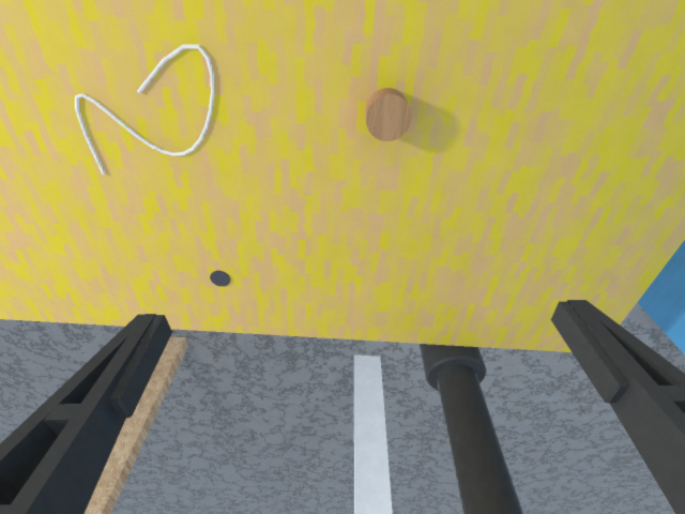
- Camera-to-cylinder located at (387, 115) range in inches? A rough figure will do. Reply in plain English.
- It's roughly 12 inches from the lens.
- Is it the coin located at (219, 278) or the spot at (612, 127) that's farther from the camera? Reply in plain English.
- The coin located at (219, 278) is the farther one.
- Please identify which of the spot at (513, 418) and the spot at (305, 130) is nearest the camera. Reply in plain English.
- The spot at (305, 130) is in front.
